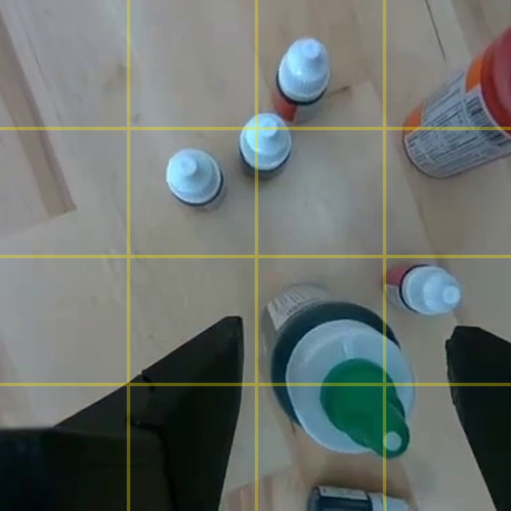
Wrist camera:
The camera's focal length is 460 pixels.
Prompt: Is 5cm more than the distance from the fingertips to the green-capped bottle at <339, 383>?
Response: yes

